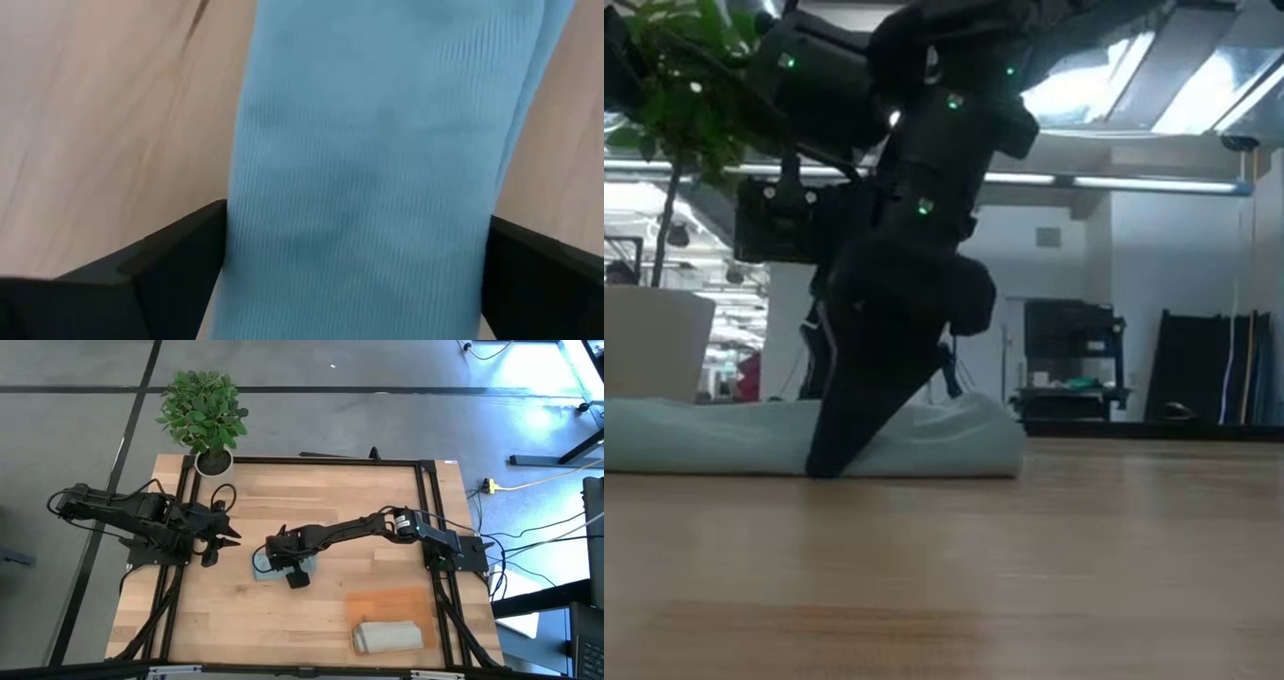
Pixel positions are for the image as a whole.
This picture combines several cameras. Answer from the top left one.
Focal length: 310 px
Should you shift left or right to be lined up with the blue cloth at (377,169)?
right
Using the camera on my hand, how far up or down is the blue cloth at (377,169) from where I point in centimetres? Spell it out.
two centimetres up
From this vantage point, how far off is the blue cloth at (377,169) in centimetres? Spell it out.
nine centimetres
